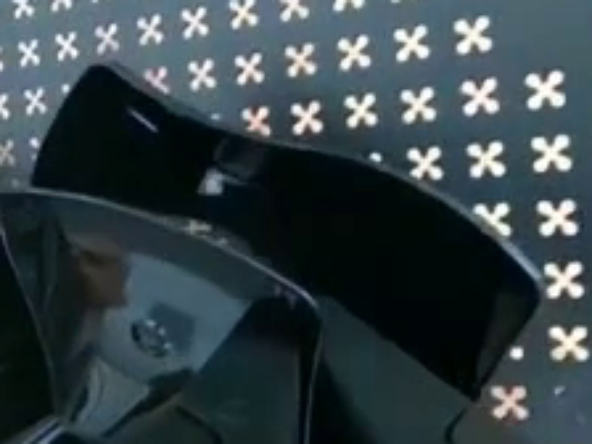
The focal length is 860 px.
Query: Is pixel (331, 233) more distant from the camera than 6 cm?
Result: yes
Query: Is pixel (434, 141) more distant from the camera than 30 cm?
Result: no
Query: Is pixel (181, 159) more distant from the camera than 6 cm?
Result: yes
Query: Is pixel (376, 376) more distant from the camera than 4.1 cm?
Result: yes
